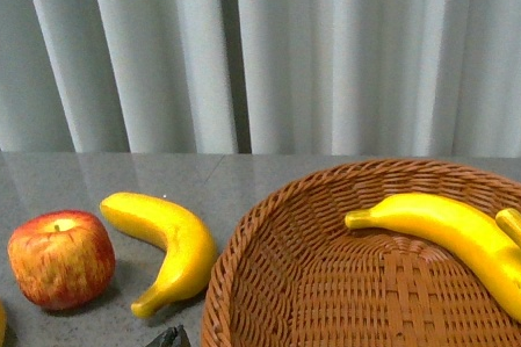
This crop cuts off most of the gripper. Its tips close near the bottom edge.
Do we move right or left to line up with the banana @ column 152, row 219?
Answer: Left
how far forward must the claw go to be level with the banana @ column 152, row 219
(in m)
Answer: Approximately 0.277 metres
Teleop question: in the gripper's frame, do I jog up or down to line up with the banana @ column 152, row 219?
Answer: Down
